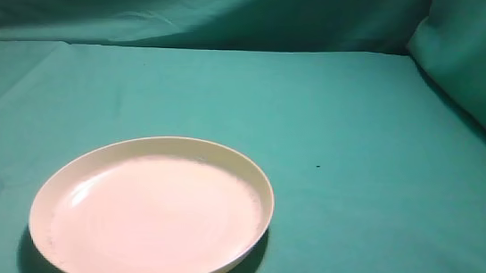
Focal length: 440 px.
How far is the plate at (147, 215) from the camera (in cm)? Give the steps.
Real size ≈ 17.5 cm
Edge pixels: (29, 215), (271, 215)
Size in the image = 271 - 29 = 242 px
Depth = focal length · real size / size in the image = 440 · 17.5 / 242 = 31.8 cm
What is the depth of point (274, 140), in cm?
44.6
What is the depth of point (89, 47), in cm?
67.1
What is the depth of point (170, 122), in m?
0.479
